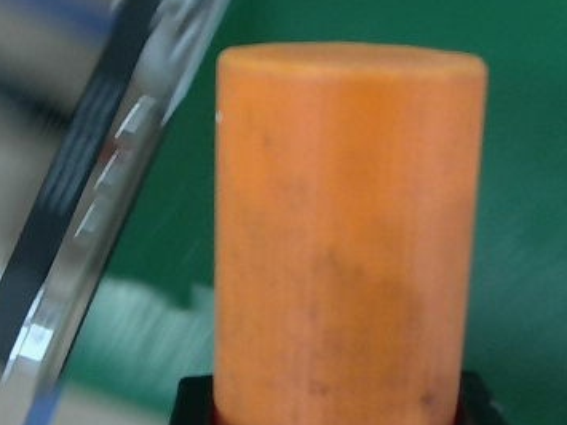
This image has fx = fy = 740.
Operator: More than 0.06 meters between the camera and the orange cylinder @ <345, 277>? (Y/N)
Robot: Y
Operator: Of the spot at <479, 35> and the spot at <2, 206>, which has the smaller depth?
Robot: spot at <479, 35>
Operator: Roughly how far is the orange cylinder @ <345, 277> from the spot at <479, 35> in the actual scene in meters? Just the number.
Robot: 0.117
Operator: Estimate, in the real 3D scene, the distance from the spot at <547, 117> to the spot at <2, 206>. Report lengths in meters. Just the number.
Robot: 0.189
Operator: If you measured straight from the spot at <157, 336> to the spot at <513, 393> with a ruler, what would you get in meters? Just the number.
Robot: 0.106
